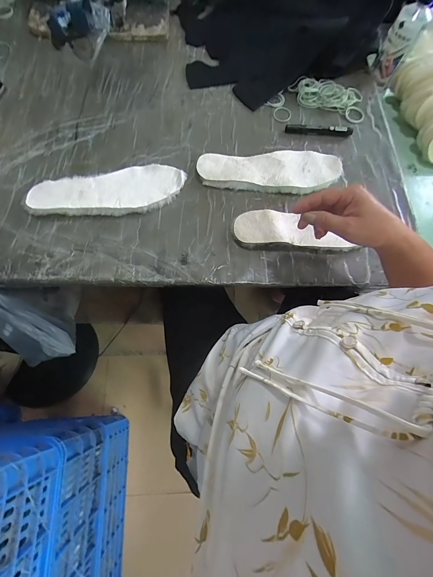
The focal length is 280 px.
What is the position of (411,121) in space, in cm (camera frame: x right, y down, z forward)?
(45.8, -39.2, 66.0)

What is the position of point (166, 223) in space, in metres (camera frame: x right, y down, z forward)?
(-0.093, -0.122, 0.523)

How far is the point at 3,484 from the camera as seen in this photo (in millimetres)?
391

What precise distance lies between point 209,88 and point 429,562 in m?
0.80

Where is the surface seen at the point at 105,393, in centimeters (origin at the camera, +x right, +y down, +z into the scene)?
(-43.5, 41.1, 109.5)

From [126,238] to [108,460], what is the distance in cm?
71.6

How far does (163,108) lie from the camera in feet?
2.06

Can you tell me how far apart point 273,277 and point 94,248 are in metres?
0.32

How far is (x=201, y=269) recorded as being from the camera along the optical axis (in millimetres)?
494

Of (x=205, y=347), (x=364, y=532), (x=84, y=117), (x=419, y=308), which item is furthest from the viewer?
(x=84, y=117)

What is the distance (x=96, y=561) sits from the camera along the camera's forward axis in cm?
73.9

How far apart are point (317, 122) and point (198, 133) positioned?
0.26 meters

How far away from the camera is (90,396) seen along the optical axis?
108.3 centimetres

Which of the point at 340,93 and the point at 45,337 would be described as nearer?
the point at 45,337

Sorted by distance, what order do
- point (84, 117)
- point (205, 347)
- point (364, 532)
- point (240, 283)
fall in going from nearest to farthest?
point (364, 532)
point (240, 283)
point (205, 347)
point (84, 117)

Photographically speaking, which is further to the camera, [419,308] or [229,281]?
[229,281]

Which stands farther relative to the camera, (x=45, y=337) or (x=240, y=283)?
(x=45, y=337)

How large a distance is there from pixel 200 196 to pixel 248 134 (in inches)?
7.54

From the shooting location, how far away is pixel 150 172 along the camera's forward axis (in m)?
0.55

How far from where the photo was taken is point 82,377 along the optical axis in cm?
116.0

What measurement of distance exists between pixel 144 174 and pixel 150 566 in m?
1.22

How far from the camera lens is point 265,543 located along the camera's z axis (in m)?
0.16

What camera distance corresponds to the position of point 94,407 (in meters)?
1.07
